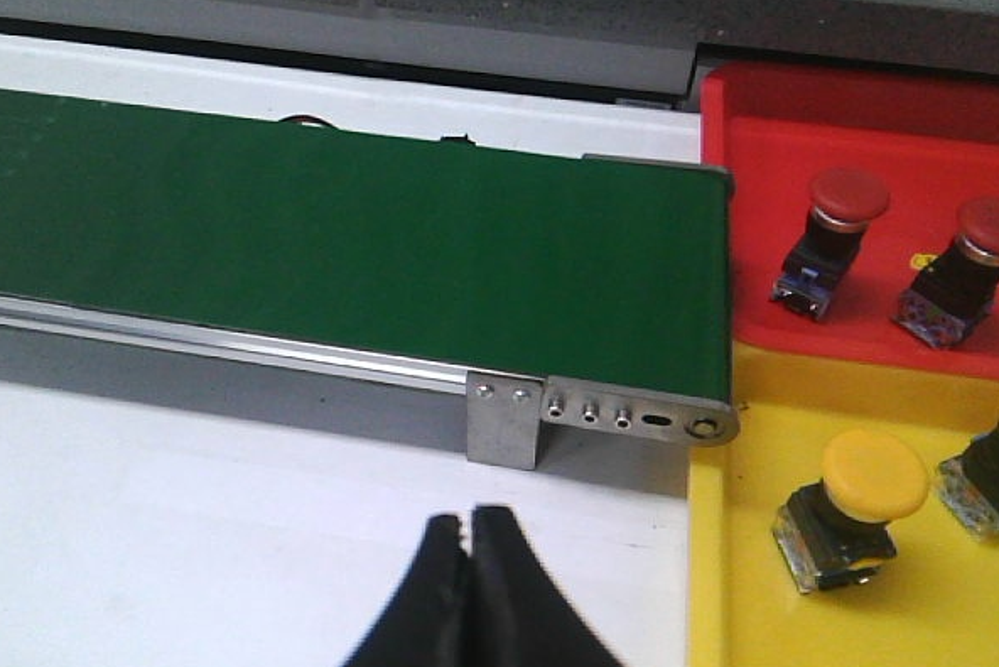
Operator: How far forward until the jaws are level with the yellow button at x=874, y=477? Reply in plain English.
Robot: The gripper's remaining advance to be level with the yellow button at x=874, y=477 is 17.6 centimeters.
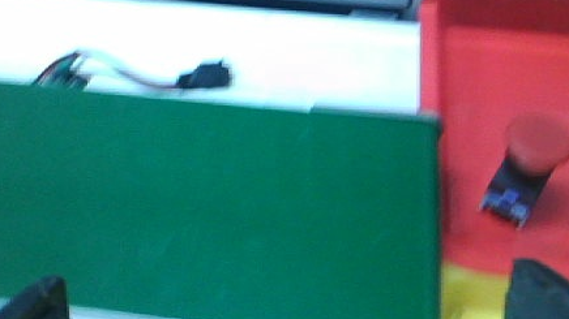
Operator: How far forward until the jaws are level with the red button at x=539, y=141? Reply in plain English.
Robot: The gripper's remaining advance to be level with the red button at x=539, y=141 is 25.0 centimeters.
